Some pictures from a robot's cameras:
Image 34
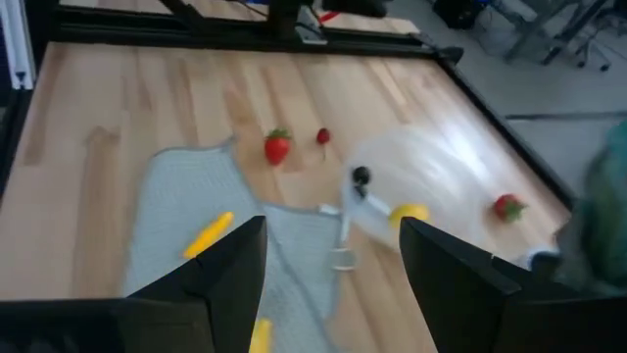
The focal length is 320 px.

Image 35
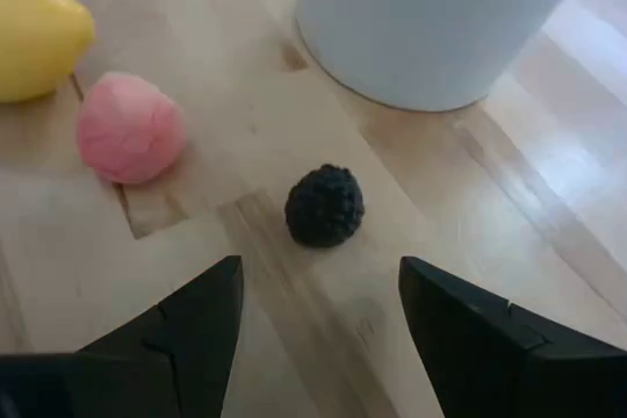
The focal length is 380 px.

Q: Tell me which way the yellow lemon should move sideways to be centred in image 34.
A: left
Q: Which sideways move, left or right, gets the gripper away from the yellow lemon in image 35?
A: right
